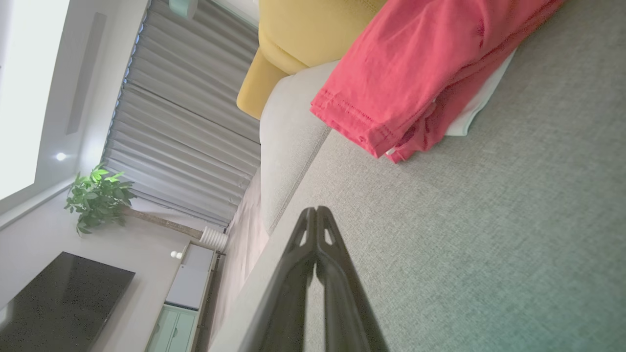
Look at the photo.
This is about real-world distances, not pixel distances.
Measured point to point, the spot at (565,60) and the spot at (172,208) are 4.4 m apart.
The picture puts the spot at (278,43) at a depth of 1.3 m.
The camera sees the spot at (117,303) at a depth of 2.1 m.
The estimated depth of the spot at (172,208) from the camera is 3.8 m.
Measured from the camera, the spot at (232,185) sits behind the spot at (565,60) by 3.7 m.
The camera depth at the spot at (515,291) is 0.1 m.
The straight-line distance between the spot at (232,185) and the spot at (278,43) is 2.8 m.
